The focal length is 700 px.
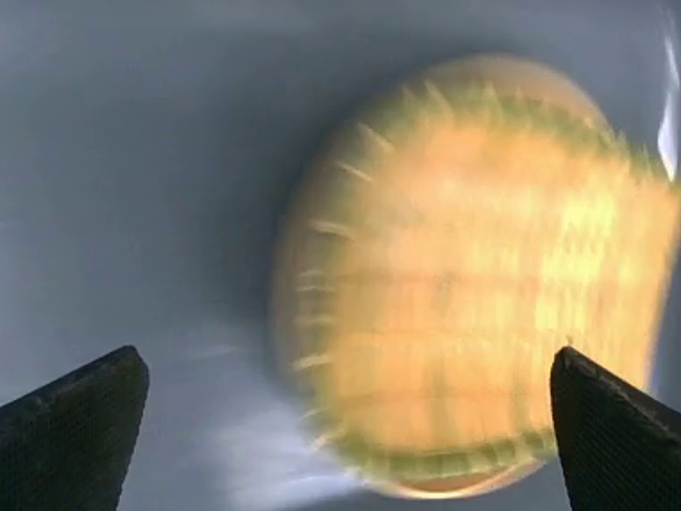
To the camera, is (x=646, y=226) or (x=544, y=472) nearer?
(x=646, y=226)

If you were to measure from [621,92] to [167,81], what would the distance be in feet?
0.766

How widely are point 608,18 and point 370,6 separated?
0.430 ft

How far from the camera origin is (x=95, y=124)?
26.8 cm

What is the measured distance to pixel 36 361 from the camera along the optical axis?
0.910 feet

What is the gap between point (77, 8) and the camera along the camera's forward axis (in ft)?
0.843

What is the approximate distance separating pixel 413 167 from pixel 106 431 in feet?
0.586

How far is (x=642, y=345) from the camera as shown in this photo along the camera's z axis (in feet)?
1.189

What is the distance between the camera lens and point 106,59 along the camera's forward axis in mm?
265

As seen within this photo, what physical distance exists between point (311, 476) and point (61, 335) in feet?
0.445

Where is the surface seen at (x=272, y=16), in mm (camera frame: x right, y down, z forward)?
(-27, -95, 285)

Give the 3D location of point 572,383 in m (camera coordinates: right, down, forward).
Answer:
(0.043, 0.024, 0.127)

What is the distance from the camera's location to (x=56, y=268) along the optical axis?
0.896ft

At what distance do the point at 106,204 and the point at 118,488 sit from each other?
0.162m

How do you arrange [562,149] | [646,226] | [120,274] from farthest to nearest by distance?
[646,226], [562,149], [120,274]

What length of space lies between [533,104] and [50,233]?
19.8cm

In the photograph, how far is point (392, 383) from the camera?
0.308 meters

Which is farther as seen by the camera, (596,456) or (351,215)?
(351,215)

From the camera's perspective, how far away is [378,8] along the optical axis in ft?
0.988

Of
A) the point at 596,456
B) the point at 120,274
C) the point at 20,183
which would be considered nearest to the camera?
the point at 596,456

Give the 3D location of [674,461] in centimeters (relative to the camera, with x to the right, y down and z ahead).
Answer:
(4.2, 2.6, 8.4)

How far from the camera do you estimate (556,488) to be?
1.338 ft
